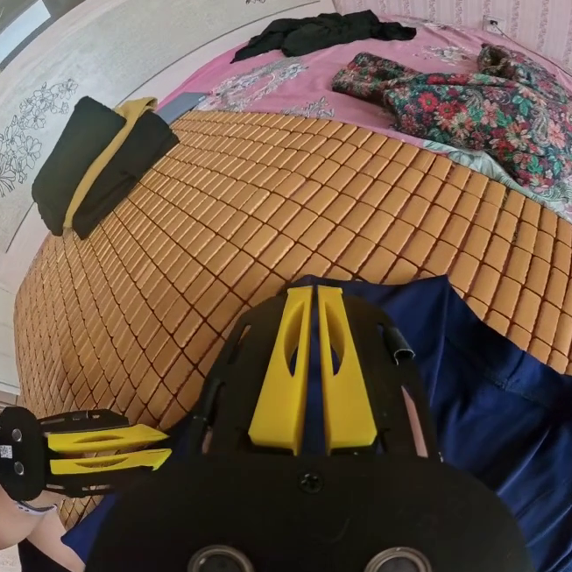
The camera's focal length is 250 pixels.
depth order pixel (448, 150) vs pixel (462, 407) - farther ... pixel (448, 150)
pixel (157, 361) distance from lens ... 25.1 centimetres
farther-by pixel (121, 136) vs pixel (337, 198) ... 18.0 centimetres
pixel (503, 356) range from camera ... 13.6 centimetres
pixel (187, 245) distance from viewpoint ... 31.1 centimetres
